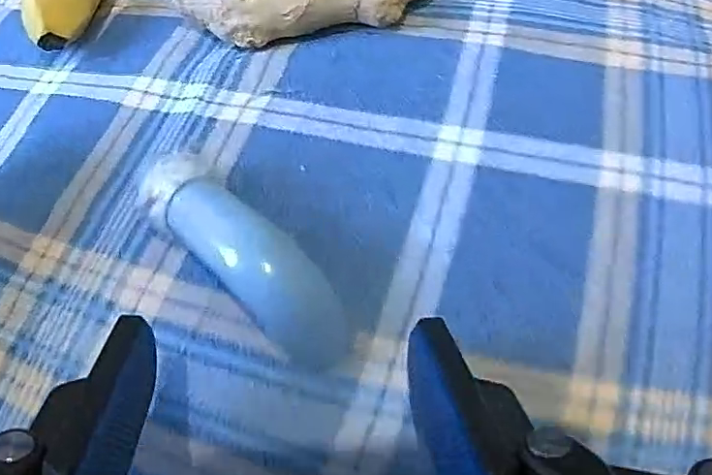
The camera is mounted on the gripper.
Query: For my lab report, what is the width of the pale blue curved tube? No need to be exact. Tell me briefly.
Result: I'd say 2 centimetres.
Query: Could you estimate how far the blue cloth located at (x=708, y=185) is from the camera? No need to be exact. Tell me briefly.
Result: Around 14 centimetres.
Query: depth from camera for the pale blue curved tube
No need to be exact. Tell me briefly.
Result: Approximately 13 centimetres.
